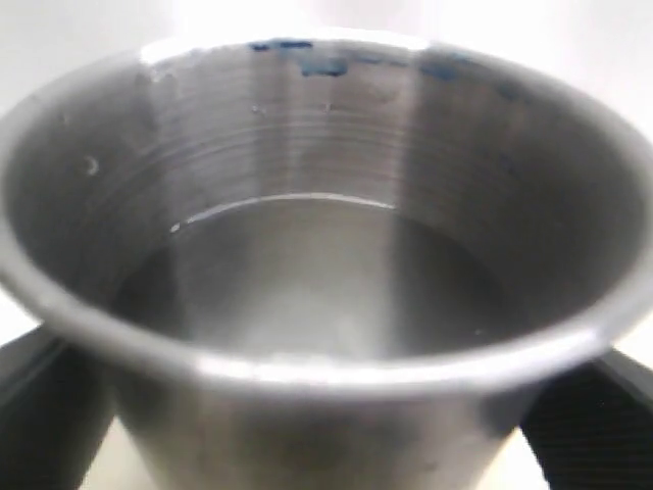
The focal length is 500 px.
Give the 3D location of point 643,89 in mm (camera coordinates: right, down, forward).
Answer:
(162, -68, 258)

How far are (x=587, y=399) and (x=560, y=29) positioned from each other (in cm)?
20.9

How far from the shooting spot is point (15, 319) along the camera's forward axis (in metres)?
0.198

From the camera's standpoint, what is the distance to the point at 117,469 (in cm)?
15.3

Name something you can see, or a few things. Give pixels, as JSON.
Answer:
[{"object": "grey steel cup", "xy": [327, 204]}]

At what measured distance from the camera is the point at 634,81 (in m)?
0.254

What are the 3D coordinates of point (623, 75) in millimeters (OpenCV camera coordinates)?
(148, -73, 251)

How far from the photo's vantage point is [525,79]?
0.307 feet

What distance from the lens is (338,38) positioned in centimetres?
10.7

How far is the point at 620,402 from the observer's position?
2.87 inches

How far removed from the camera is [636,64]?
249mm

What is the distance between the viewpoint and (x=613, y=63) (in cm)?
24.7
